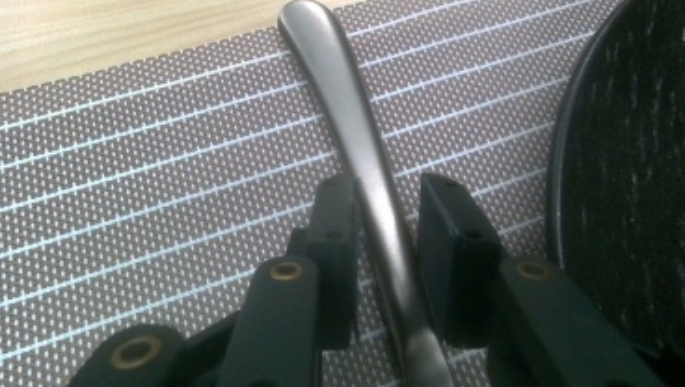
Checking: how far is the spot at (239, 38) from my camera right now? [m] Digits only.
0.129
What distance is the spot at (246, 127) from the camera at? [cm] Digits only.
12.0
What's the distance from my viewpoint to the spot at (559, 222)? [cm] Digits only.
8.8
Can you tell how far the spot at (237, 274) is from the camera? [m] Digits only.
0.107
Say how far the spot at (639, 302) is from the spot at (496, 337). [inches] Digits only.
1.8
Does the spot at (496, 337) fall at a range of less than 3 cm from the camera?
No
